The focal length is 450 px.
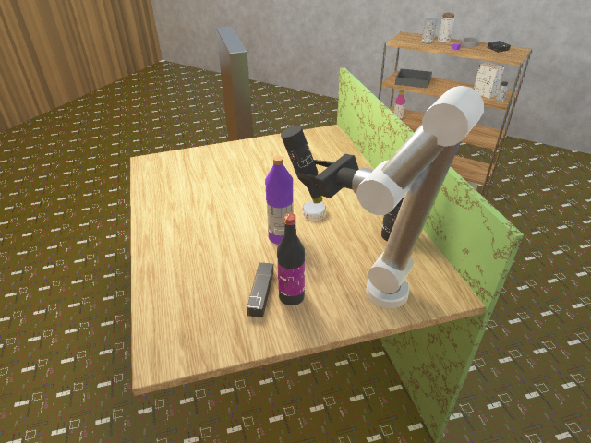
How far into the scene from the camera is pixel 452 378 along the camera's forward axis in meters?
1.59

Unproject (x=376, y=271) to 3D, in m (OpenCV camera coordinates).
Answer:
(0.220, 0.138, 1.266)

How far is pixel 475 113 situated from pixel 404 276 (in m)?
0.50

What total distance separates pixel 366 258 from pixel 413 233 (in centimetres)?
34.4

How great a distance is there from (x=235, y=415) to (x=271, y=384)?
0.681ft

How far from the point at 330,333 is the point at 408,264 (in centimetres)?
29.0

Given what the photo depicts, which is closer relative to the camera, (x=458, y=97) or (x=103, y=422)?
(x=458, y=97)

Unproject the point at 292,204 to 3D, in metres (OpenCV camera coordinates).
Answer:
(-0.012, -0.055, 1.460)

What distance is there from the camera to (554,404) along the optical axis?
1.95 metres

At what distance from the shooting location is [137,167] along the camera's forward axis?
75.88 inches

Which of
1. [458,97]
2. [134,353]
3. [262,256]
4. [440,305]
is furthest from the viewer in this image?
[262,256]

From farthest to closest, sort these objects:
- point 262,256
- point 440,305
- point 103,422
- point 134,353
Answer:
1. point 103,422
2. point 262,256
3. point 440,305
4. point 134,353

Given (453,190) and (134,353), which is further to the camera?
(453,190)

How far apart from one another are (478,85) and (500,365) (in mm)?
1474

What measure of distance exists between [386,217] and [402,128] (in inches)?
13.08

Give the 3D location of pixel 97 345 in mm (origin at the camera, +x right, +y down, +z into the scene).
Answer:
(-967, 607, 2158)

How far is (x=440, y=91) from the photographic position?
103.95 inches

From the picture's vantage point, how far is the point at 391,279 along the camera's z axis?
1247 millimetres

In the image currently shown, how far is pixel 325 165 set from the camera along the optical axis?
1.25m

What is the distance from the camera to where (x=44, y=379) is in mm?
2011

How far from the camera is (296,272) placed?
49.02 inches

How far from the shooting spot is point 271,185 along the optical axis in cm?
139.2

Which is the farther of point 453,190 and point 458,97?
point 453,190
